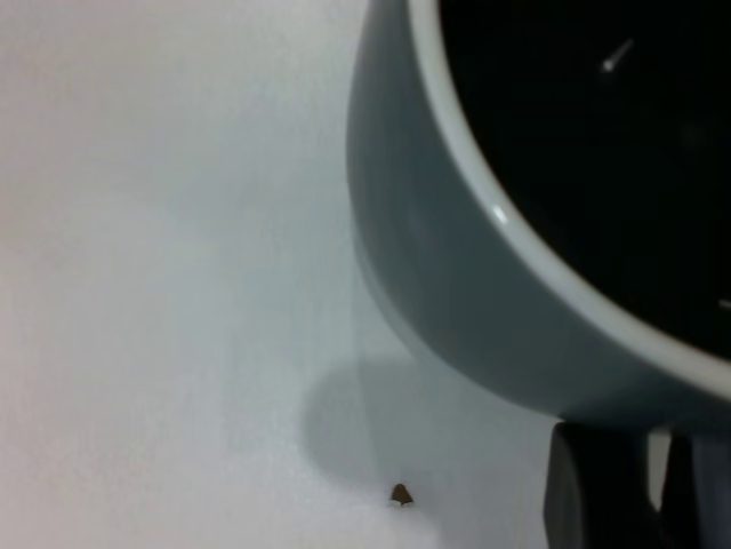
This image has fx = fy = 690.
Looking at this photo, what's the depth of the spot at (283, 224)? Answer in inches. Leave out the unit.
6.4
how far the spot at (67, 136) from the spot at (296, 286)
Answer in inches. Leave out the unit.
2.5
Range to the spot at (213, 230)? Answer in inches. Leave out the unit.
6.3
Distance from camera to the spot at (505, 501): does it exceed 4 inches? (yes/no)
Yes
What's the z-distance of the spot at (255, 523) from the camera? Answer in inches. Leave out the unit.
5.9
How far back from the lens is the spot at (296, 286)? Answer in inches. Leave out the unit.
6.3
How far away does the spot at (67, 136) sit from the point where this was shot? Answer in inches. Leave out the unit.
6.4
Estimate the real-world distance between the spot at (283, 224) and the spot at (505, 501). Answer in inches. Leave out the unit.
3.1
